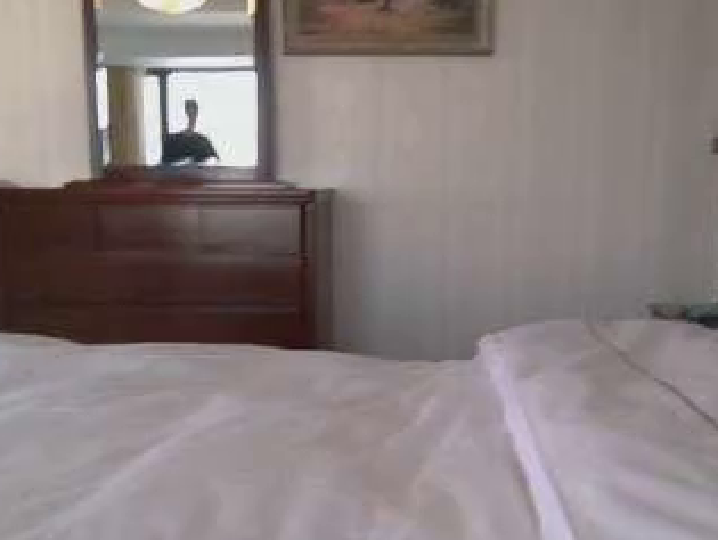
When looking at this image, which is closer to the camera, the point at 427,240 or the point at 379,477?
the point at 379,477

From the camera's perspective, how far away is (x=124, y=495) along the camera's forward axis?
0.825 m

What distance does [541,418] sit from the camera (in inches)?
35.67

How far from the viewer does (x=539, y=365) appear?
46.79 inches

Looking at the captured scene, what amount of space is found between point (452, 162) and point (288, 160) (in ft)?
2.045

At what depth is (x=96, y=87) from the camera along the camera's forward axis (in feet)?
11.424

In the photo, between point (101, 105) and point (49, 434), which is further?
point (101, 105)

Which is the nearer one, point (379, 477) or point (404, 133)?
point (379, 477)

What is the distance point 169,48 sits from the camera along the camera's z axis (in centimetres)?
346.0

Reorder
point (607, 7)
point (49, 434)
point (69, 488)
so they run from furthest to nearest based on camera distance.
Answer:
point (607, 7), point (49, 434), point (69, 488)

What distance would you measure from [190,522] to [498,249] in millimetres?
2785

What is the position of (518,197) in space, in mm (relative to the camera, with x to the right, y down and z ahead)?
(610, -273, 3421)

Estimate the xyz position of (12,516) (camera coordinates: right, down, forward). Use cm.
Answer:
(-30.4, 21.8, 78.8)

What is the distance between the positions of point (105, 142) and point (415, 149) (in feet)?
3.830

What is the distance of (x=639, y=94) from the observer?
3340 mm

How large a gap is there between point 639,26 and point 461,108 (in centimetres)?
71.3

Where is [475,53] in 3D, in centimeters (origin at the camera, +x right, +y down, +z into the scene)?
(43.5, -79.4, 338.5)

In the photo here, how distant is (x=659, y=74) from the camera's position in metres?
3.327

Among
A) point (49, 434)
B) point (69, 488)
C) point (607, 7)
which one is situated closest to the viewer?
point (69, 488)

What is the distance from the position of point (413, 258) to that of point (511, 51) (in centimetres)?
85.0

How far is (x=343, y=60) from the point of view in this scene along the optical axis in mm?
3438

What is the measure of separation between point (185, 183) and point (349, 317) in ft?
2.606

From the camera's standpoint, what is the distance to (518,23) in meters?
3.364
